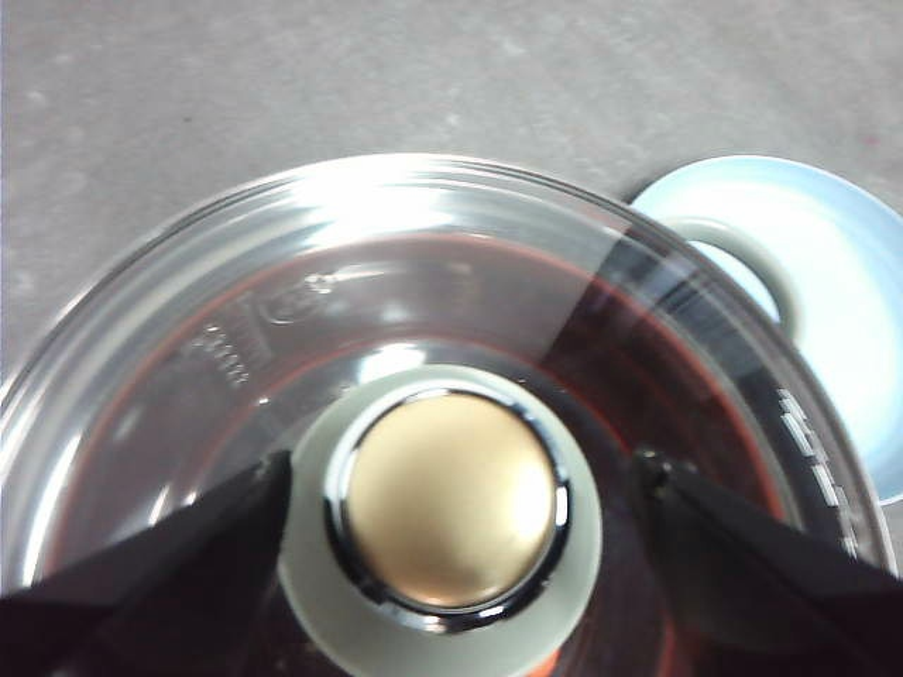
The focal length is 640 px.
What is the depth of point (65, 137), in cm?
37.1
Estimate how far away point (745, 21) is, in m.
0.458
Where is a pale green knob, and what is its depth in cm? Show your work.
Pixel: (449, 509)
Edges: (369, 430), (529, 568)
Apparent span = √((529 − 369)² + (568 − 430)²) = 211 px
True span ≈ 3.8 cm
Distance from the camera = focal length × true span ÷ apparent span = 640 × 3.8 ÷ 211 = 11.5 cm
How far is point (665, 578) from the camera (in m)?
0.117
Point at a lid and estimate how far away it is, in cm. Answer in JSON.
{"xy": [423, 270], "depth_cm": 22.1}
